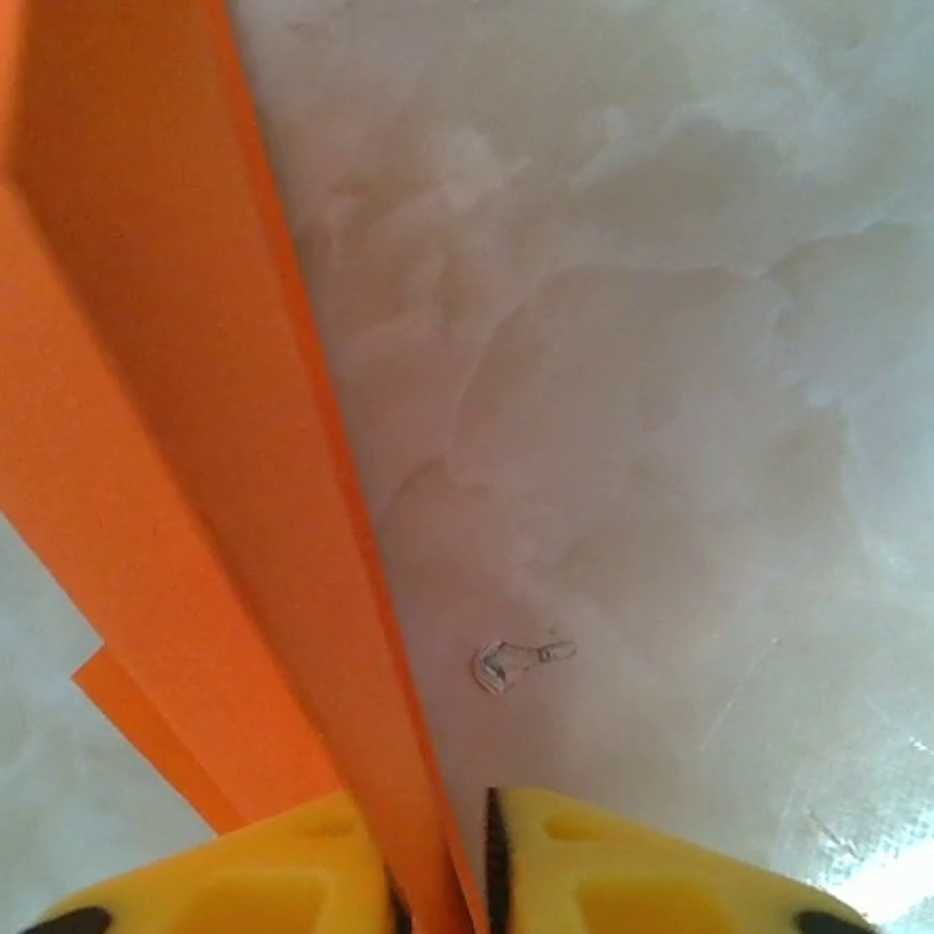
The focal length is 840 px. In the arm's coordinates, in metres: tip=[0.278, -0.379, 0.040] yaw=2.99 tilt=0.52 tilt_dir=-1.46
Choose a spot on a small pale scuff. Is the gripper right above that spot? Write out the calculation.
Small pale scuff: pixel (521, 662)
Going straight down, the gripper lands at: (479, 768)
Error right in the image ≈ 0.006 m
Error up in the image ≈ 0.016 m
Image right, in the arm's axes = (cos(yaw), sin(yaw)) = (cos(2.99), sin(2.99)) = (-0.989, 0.151)
Image up, in the arm's axes = (-sin(yaw), cos(yaw)) = (-0.151, -0.989)
Move = error right × image right + error up × image up = 0.006 × (-0.989, 0.151) + 0.016 × (-0.151, -0.989) = (-0.008, -0.015) m
New position = tip + move = (0.278, -0.379) + (-0.008, -0.015) = (0.270, -0.394) m
Distance to move = √((-0.008)² + (-0.015)²) = 0.017 m
Lined up (within 0.02 m)? 0.017 < 0.02, so yes
